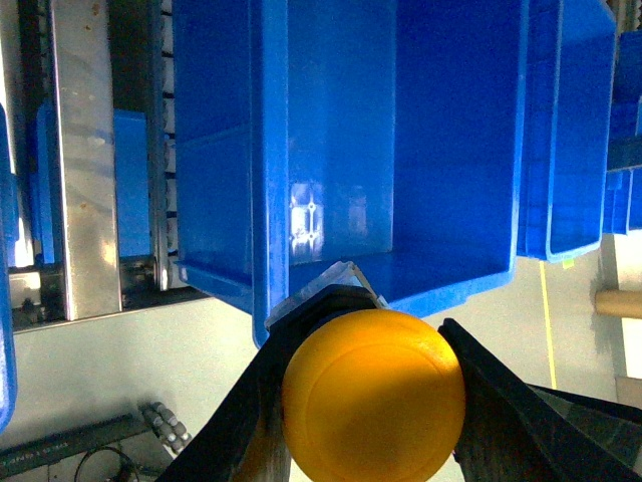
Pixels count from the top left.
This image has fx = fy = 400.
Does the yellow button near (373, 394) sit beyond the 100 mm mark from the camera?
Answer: nope
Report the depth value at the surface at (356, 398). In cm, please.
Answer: ~7.2 cm
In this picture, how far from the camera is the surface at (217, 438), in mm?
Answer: ~63 mm
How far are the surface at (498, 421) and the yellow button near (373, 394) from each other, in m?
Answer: ~0.022 m
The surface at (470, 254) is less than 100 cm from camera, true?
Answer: yep
